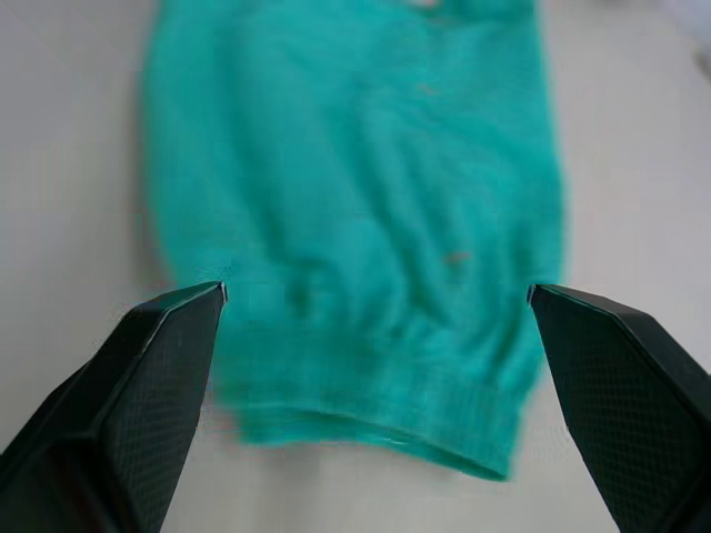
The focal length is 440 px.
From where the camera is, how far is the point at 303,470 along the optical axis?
13.9 centimetres

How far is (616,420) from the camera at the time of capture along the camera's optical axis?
0.227 ft

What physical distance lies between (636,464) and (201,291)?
84mm

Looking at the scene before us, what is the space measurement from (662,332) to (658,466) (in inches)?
0.80

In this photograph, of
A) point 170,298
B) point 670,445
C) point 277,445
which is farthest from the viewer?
point 277,445

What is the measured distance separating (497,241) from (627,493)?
161 millimetres

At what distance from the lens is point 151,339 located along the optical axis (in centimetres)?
6.6

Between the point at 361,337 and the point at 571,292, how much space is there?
81mm

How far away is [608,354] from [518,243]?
0.163 m

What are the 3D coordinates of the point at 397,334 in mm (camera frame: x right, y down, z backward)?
(16, 27, -161)

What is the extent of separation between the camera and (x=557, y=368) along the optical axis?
0.296ft

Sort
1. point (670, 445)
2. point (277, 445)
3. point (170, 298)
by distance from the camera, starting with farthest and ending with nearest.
point (277, 445)
point (170, 298)
point (670, 445)

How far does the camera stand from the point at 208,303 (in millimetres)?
94

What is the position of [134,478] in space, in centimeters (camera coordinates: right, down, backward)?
(-3.1, 3.0, -6.1)

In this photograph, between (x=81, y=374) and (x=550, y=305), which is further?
(x=550, y=305)

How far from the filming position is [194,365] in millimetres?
84

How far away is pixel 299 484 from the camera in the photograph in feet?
0.450

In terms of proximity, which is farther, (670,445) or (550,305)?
(550,305)

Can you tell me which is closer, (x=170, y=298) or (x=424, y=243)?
(x=170, y=298)

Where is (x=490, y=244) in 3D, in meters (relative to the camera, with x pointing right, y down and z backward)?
(0.067, -0.009, -0.214)

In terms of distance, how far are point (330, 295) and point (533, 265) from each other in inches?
4.74

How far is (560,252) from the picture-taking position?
0.243m

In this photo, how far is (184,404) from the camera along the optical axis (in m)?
0.079
